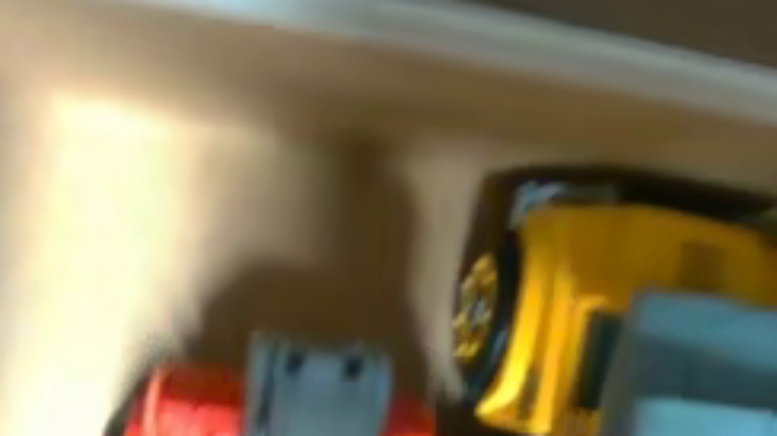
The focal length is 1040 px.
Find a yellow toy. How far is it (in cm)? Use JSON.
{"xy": [555, 278], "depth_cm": 18.3}
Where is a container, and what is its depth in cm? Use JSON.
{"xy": [4, 151], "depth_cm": 20.7}
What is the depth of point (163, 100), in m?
0.203
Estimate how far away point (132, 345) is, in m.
0.212
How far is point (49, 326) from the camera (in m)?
0.209
